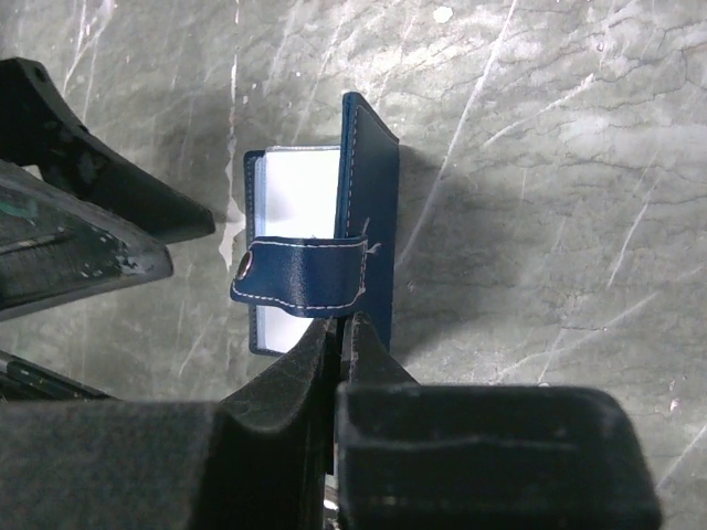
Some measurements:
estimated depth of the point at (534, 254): 184 mm
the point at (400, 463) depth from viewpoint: 30 mm
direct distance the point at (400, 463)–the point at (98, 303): 357 mm
